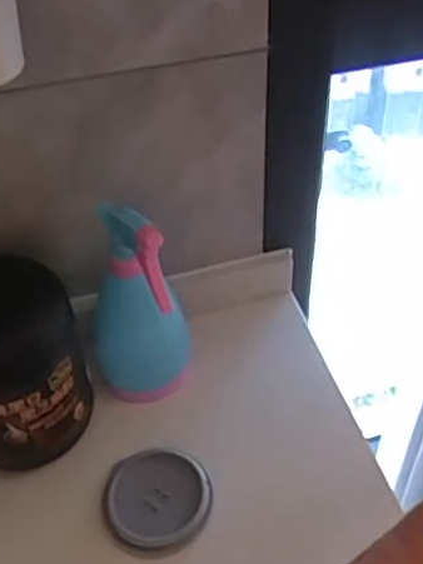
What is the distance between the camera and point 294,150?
61.4 cm

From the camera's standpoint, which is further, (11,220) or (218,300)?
(218,300)

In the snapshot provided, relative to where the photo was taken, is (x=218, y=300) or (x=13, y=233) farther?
(x=218, y=300)

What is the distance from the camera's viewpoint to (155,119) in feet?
1.78

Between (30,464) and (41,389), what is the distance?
9.3 cm

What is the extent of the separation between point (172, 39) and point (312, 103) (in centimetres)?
14.6

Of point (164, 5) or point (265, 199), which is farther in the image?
point (265, 199)

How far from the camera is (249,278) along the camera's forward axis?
0.69 m

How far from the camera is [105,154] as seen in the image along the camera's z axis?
556mm

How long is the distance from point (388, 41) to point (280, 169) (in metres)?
0.14

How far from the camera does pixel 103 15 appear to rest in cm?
47.5

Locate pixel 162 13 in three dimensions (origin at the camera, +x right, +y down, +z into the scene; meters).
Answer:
(-0.035, -0.189, 0.481)

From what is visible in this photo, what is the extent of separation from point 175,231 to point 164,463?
0.647ft

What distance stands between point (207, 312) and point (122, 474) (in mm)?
179

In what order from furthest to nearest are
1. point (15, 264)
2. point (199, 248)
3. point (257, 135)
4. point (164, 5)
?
point (199, 248) → point (257, 135) → point (15, 264) → point (164, 5)

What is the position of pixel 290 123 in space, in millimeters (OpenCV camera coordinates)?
(68, -135, 588)

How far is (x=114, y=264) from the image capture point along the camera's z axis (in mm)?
547

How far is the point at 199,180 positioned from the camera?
599 mm

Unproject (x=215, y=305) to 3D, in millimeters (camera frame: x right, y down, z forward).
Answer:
(4, 23, 688)

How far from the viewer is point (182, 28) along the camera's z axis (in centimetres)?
49.2

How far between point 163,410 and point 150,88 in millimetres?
275

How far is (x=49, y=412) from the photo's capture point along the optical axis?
0.54 m

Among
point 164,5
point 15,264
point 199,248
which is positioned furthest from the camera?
point 199,248
